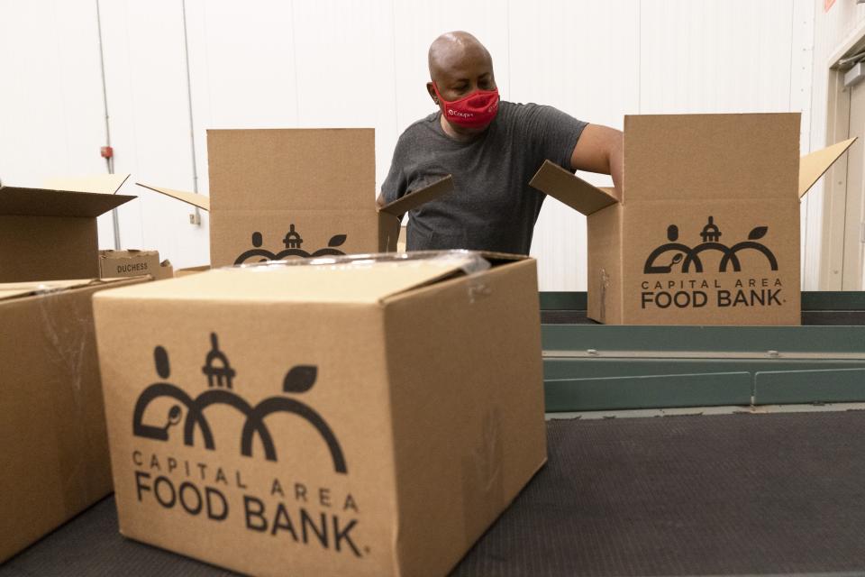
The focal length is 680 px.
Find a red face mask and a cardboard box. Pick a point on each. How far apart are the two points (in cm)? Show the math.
Red face mask: at (471, 108), depth ≈ 160.0 cm
Cardboard box: at (698, 219), depth ≈ 127.1 cm
Difference across the image ≈ 50.2 cm
Depth difference = 160.0 - 127.1 = 32.9 cm
Total distance = √(difference across the image² + depth difference²) = √(50.2² + 32.9²) = 60.0 cm
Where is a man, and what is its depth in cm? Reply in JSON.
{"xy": [487, 156], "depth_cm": 172.2}
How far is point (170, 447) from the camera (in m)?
0.71
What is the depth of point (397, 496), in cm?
61.5
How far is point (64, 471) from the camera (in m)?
0.77
